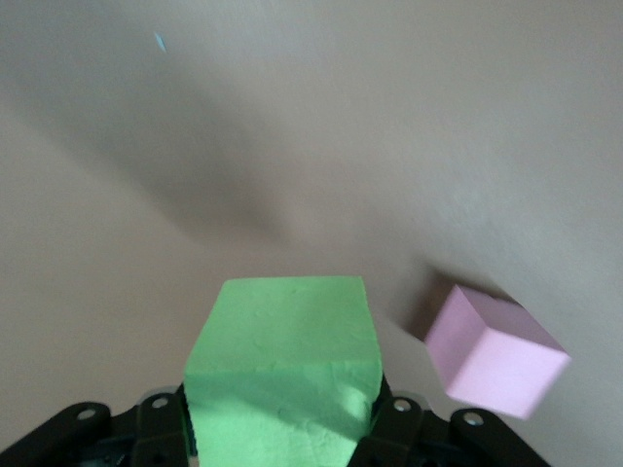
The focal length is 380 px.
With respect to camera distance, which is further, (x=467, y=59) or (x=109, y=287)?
(x=109, y=287)

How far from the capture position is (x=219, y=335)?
0.126m

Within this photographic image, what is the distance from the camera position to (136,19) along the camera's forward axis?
0.236 meters

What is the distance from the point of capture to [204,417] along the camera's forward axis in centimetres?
11.5

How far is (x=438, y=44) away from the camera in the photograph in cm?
23.6

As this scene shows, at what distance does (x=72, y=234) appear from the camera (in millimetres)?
289

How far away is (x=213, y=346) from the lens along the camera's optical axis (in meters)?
0.121

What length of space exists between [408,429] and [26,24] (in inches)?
12.27

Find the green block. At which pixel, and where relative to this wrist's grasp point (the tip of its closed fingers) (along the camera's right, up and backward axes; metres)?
(283,350), offset (0.001, 0.027, 0.046)

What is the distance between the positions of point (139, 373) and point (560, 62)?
1.318ft

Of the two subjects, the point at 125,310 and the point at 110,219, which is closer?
the point at 110,219

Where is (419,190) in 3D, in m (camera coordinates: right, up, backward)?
(0.075, 0.034, -0.270)

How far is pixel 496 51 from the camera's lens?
237 mm

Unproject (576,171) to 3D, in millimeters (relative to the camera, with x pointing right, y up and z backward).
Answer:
(184, 46, -262)

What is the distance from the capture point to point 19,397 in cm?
34.9

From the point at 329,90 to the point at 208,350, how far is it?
0.622ft

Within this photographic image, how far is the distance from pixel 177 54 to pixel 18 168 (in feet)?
0.482

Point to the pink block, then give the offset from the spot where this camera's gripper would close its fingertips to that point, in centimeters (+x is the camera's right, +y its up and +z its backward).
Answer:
(494, 350), offset (12.9, -1.2, -8.2)

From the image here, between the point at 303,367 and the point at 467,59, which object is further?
the point at 467,59
